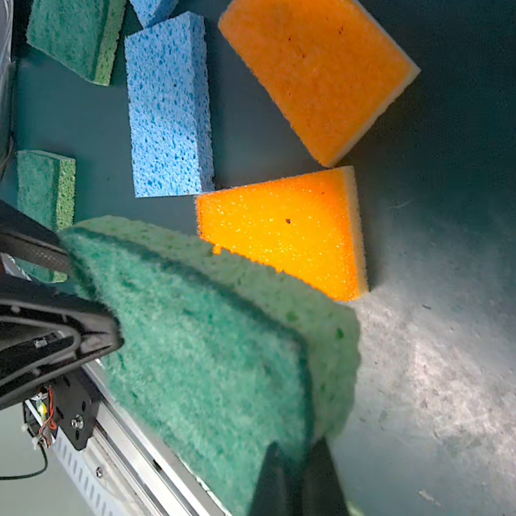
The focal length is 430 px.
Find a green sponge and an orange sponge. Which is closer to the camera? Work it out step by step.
Green sponge: pixel (79, 11), depth ~ 37.1 cm
Orange sponge: pixel (323, 57), depth ~ 23.7 cm
Comparison: 23.7 < 37.1
Answer: orange sponge
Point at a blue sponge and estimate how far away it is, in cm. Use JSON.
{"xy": [164, 51], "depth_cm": 32.0}
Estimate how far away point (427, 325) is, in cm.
23.3
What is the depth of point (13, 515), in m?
0.567
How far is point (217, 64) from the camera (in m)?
0.309
